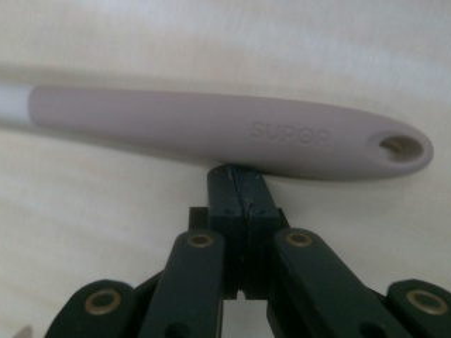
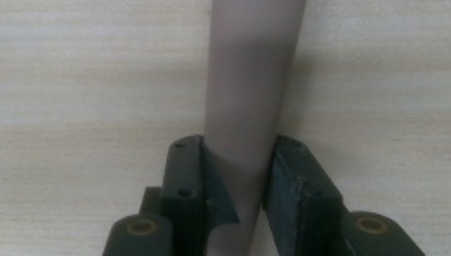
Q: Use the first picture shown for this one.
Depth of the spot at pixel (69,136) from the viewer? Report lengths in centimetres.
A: 12.2 centimetres, roughly.
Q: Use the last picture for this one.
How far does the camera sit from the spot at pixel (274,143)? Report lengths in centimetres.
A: 9.0 centimetres, roughly.
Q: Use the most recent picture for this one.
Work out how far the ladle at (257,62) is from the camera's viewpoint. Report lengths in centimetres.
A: The depth is 7.5 centimetres.
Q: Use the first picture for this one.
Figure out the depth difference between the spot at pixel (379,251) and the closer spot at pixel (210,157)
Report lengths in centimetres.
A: Roughly 2.9 centimetres farther from the camera.
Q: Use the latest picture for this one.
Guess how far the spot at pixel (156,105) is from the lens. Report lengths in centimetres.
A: Depth: 11.7 centimetres.
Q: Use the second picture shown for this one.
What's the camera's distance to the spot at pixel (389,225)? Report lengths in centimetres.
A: 7.0 centimetres or so.
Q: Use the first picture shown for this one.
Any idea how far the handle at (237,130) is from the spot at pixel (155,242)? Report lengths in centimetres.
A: It comes to 6.7 centimetres.
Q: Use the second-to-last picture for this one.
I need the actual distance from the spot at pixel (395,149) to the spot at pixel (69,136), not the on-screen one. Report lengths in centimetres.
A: Roughly 12.3 centimetres in a straight line.
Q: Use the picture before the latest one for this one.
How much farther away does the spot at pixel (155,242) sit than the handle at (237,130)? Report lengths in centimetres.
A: Looks like 4.1 centimetres.
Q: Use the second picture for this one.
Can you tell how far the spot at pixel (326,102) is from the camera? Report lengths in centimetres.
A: Somewhere near 11.3 centimetres.
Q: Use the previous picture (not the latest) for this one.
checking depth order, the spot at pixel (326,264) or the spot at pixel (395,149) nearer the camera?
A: It looks like the spot at pixel (326,264) is nearer.
